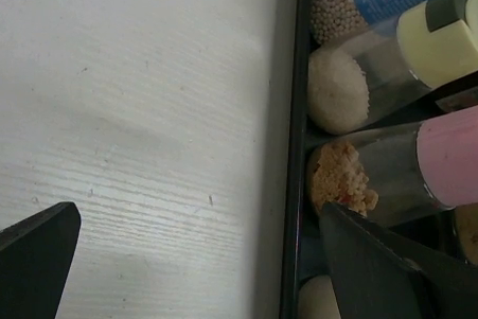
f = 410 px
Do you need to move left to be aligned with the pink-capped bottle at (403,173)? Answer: No
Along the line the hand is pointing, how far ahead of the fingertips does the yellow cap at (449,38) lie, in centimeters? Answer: 10 cm
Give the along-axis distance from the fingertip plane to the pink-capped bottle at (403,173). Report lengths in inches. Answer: 2 in
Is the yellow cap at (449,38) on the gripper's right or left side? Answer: Right
